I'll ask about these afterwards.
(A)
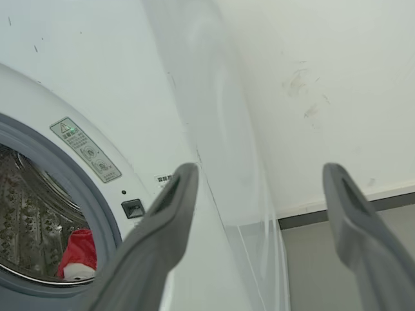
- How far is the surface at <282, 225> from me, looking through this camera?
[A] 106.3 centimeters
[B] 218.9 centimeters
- A
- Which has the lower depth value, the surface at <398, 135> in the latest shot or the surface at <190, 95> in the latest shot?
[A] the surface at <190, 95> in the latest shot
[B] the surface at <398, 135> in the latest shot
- A
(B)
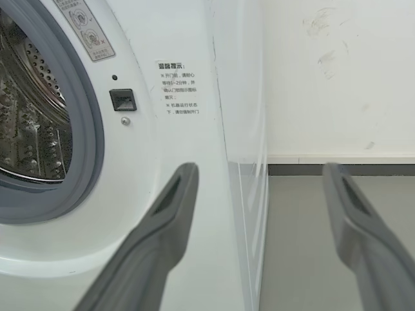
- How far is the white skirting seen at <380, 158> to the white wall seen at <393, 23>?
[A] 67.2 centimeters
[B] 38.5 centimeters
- B
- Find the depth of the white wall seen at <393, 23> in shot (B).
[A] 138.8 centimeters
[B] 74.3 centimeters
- B
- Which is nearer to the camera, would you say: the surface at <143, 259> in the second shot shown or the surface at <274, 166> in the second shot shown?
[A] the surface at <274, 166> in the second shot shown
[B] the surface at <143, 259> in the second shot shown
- B
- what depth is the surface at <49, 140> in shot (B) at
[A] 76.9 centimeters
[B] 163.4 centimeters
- A
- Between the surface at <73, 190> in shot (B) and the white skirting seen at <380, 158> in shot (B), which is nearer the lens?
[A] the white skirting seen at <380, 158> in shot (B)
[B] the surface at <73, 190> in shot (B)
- B
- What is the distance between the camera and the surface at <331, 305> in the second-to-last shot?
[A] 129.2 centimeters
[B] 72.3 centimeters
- B
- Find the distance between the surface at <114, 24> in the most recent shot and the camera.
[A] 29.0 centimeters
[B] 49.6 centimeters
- A
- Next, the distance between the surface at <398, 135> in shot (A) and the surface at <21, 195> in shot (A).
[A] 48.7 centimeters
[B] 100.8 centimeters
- B
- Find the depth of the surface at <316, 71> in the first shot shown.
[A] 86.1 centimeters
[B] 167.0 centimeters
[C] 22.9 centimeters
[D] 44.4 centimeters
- A
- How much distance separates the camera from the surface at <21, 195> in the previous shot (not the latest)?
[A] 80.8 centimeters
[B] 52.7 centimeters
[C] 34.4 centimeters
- A
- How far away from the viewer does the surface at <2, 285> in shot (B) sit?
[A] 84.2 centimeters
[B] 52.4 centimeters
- B
